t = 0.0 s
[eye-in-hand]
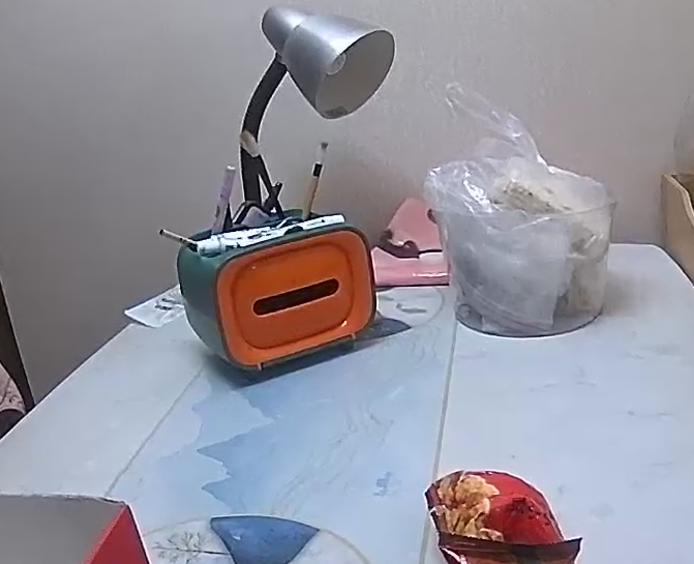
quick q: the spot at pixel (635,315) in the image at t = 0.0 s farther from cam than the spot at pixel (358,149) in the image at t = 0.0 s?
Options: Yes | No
No

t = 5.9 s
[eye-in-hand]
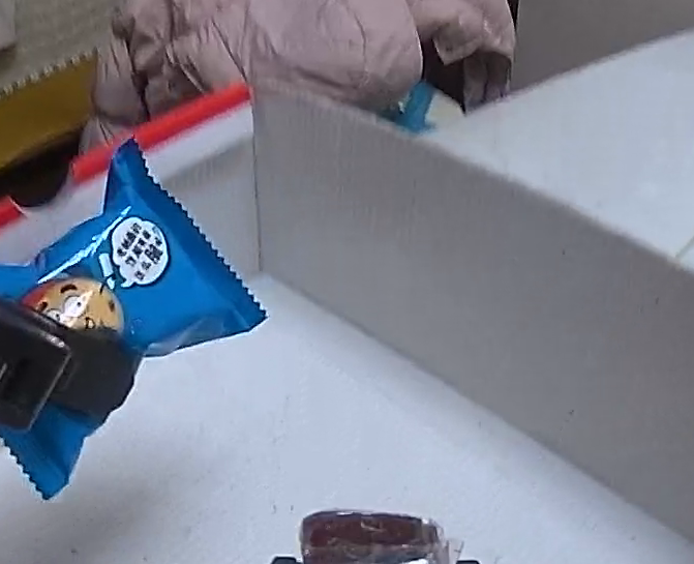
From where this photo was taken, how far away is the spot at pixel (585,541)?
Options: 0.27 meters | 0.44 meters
0.27 meters

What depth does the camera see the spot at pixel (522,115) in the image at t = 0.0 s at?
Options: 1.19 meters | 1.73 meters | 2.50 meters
1.19 meters

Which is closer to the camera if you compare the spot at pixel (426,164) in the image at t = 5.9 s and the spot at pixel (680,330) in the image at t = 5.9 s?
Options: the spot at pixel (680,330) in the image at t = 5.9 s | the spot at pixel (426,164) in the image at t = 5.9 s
the spot at pixel (680,330) in the image at t = 5.9 s

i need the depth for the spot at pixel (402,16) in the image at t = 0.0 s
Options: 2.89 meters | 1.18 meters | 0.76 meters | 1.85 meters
1.18 meters

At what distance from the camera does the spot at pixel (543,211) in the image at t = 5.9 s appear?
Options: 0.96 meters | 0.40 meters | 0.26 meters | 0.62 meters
0.26 meters

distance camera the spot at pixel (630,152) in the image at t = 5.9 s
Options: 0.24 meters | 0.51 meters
0.51 meters

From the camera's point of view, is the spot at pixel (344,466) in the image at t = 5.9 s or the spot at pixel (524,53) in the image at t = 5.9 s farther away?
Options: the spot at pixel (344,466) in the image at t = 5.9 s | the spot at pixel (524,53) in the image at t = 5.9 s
the spot at pixel (524,53) in the image at t = 5.9 s

